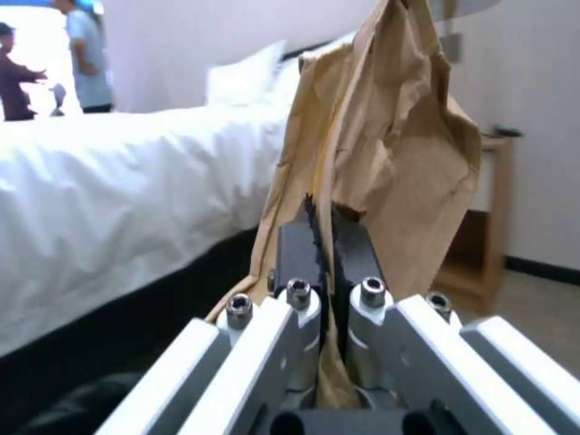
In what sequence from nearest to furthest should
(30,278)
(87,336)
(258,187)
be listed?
1. (30,278)
2. (87,336)
3. (258,187)

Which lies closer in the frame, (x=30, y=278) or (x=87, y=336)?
(x=30, y=278)

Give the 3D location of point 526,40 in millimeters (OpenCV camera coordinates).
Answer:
(912, -512, 1123)

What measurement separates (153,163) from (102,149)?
0.085m

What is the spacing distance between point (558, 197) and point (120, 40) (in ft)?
10.051

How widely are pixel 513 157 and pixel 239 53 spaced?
5.304 ft

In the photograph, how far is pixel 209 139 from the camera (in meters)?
0.659

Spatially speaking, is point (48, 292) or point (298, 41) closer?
point (48, 292)

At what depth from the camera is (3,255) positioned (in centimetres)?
42.4

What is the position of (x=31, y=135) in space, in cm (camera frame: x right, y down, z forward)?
(-42.0, -10.0, 47.3)

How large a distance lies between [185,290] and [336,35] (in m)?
1.367

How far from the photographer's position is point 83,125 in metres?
0.533

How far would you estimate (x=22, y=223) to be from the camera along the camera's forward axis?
43.6 centimetres

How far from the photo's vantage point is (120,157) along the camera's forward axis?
1.729ft

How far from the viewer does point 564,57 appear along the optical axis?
105.9 centimetres

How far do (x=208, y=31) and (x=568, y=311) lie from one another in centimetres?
223.4

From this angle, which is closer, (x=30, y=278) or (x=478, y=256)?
(x=30, y=278)

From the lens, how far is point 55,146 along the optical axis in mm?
479

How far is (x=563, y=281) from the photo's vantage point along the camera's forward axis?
113.2 centimetres

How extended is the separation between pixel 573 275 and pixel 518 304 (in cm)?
28.2

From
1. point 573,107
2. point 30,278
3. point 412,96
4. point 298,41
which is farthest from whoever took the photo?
point 298,41

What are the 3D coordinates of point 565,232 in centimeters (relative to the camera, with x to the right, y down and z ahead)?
(105.4, 4.2, 111.4)

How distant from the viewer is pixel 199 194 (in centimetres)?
63.4
